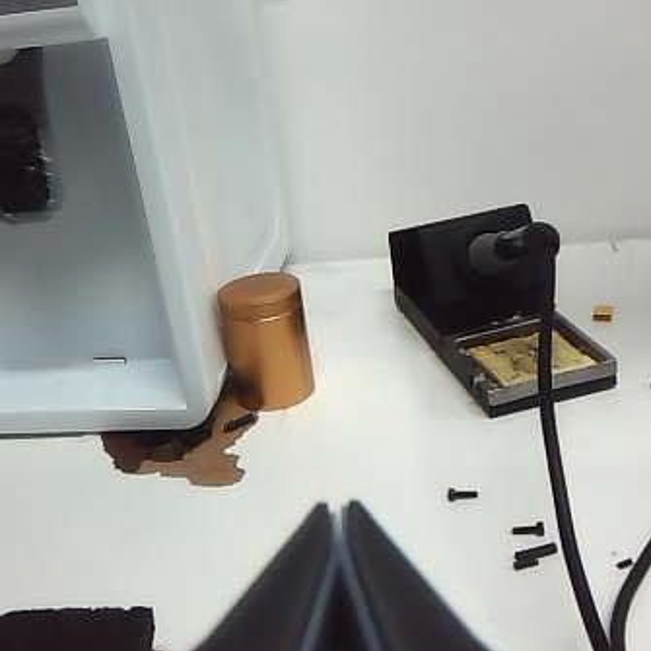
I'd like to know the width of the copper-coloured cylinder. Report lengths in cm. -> 4.3
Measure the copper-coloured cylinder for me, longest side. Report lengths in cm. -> 7.5
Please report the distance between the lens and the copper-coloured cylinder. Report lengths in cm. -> 46.2
